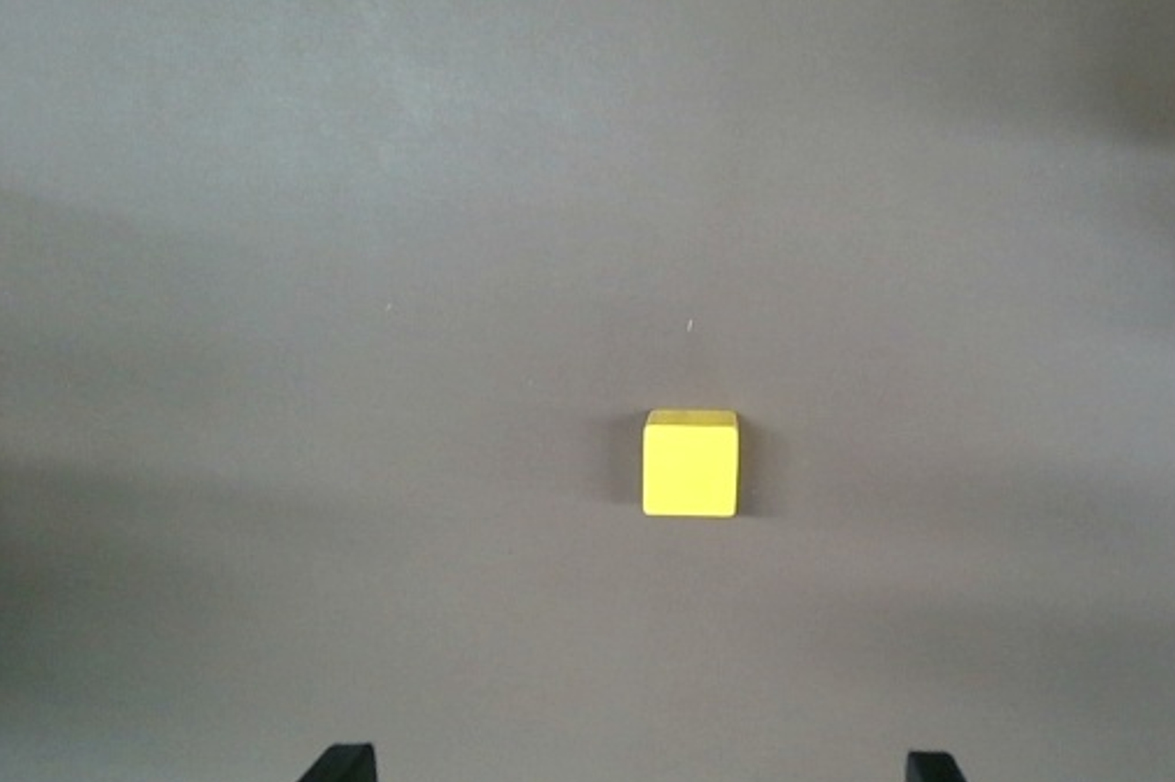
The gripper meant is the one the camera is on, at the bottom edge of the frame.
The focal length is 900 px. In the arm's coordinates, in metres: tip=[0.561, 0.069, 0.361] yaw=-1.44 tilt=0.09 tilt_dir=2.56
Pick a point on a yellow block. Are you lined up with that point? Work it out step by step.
Yellow block: at (690, 444)
Going straight down, the gripper lands at: (717, 449)
Offset right in the image ≈ -0.014 m
Offset up in the image ≈ 0.003 m
Image right, in the arm's axes = (cos(yaw), sin(yaw)) = (cos(-1.44), sin(-1.44)) = (0.130, -0.991)
Image up, in the arm's axes = (-sin(yaw), cos(yaw)) = (0.991, 0.130)
Move = offset right × image right + offset up × image up = -0.014 × (0.130, -0.991) + 0.003 × (0.991, 0.130) = (0.001, 0.014) m
Goal = tip + move = (0.561, 0.069) + (0.001, 0.014) = (0.562, 0.083) m
Length of the move = √(0.001² + 0.014²) = 0.014 m
Lined up (within 0.02 m)? 0.014 < 0.02, so yes
